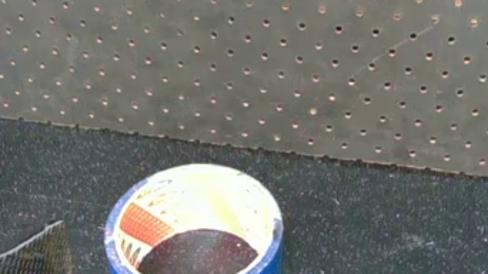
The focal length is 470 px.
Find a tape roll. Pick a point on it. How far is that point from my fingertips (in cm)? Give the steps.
Where the fingertips would meet: at (290, 226), depth ≈ 9.9 cm
Tape roll: at (197, 197), depth ≈ 28.2 cm
Ahead = object depth - fingertip depth = 28.2 - 9.9 = 18.3 cm
Right of the fingertips ≈ -5.5 cm
Down from the fingertips ≈ 3.9 cm
Straight-line distance = sqrt(ahead^2 + right^2 + down^2) = sqrt(18.3^2 + (-5.5)^2 + 3.9^2) = 19.5 cm
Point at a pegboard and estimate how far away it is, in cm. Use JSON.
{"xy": [448, 0], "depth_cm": 31.3}
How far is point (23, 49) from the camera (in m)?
0.383
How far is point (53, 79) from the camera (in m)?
0.390
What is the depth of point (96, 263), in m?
0.279
